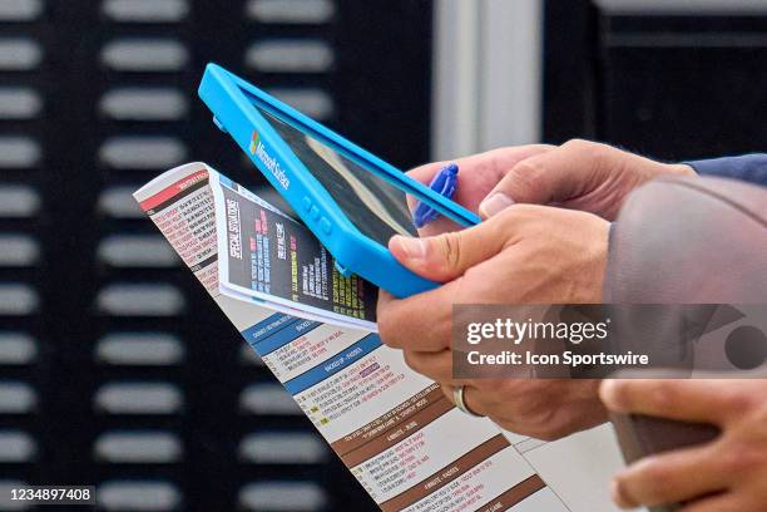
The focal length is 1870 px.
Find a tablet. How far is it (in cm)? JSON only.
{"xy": [327, 182], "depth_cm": 99.3}
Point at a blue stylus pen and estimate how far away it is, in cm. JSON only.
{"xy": [443, 190], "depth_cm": 115.2}
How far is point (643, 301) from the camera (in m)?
0.849
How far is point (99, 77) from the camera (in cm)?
131.1
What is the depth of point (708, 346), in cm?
85.6
